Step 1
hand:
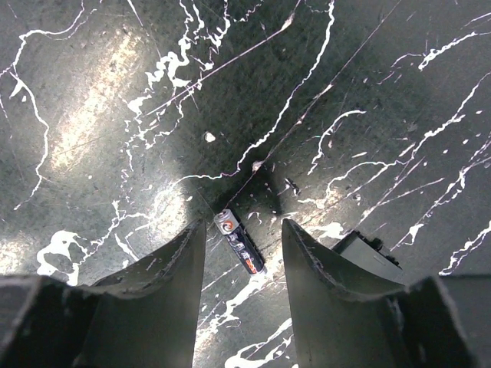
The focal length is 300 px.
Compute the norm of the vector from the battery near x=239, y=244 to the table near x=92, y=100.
Around 99 millimetres, point to point.
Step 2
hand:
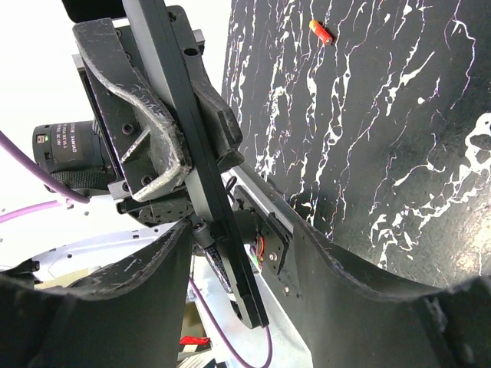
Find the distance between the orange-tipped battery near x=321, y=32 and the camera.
352 millimetres.
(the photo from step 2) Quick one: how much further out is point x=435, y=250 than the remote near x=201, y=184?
By about 141 millimetres.
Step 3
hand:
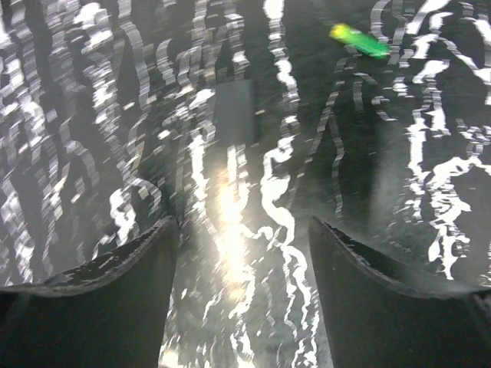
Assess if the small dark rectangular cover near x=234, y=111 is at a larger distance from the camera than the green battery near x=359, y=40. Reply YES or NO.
YES.
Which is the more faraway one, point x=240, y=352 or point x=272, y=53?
Point x=240, y=352, it's more distant.
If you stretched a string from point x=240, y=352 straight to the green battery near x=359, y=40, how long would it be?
Around 310 millimetres.
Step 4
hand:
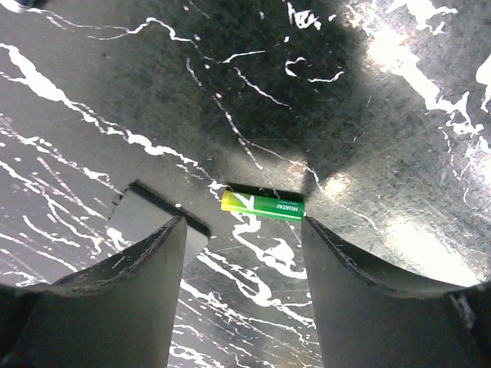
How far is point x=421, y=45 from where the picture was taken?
110 millimetres or so.
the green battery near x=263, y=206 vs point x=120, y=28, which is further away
Probably the green battery near x=263, y=206.
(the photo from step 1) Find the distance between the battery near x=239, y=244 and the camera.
Looks like 157 millimetres.
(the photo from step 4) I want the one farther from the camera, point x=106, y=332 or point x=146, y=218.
It would be point x=146, y=218.
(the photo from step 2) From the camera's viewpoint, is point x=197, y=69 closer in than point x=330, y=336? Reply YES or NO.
NO.
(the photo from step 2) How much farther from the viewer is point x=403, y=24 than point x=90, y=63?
119 millimetres behind.
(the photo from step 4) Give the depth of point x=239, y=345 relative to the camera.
The depth is 258 millimetres.
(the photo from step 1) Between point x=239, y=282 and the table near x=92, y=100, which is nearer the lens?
Pretty sure it's the table near x=92, y=100.
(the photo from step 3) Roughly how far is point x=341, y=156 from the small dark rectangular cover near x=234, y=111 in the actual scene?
About 103 millimetres.
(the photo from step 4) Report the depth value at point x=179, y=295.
227 millimetres, roughly.
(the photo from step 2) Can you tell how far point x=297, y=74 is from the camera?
That's 416 millimetres.
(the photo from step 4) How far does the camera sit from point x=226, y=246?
Roughly 188 millimetres from the viewpoint.
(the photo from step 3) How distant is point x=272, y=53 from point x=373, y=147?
Around 117 millimetres.
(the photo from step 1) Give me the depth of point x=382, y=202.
160 millimetres from the camera.
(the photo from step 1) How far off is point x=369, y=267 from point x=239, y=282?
About 75 millimetres apart.
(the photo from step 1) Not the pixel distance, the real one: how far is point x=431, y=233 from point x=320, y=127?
They're about 91 millimetres apart.
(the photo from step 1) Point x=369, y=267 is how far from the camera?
Around 169 millimetres.
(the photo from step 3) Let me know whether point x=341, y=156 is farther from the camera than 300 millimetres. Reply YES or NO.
NO.
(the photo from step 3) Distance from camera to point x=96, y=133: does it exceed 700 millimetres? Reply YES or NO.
NO.
